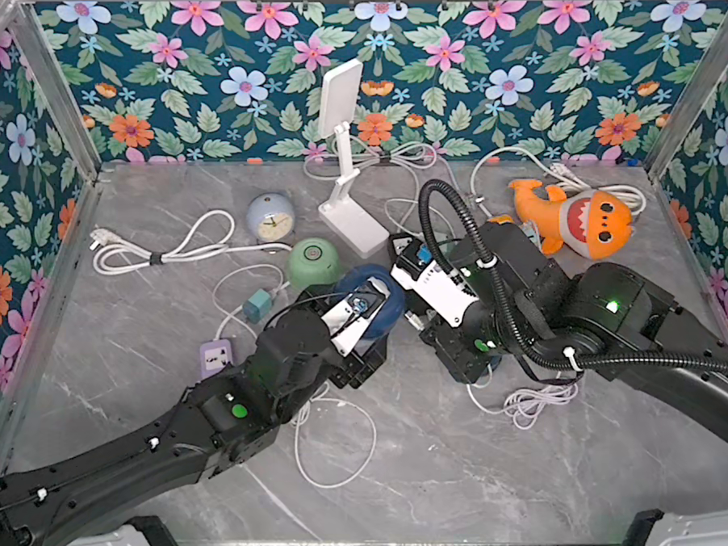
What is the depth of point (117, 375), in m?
0.942
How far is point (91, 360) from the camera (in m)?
0.957
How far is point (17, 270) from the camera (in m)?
1.017
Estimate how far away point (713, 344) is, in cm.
45.0
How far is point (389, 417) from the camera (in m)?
0.894
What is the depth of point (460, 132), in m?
1.205
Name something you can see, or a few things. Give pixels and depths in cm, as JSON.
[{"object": "white purple strip cord", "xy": [211, 234], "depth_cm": 111.6}, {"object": "white power strip cord", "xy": [563, 175], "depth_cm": 117.9}, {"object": "round blue alarm clock", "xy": [270, 216], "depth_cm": 104.3}]
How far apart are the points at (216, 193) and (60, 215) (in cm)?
30.5
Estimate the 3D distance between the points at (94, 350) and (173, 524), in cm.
31.1
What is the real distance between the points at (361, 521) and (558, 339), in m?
0.485
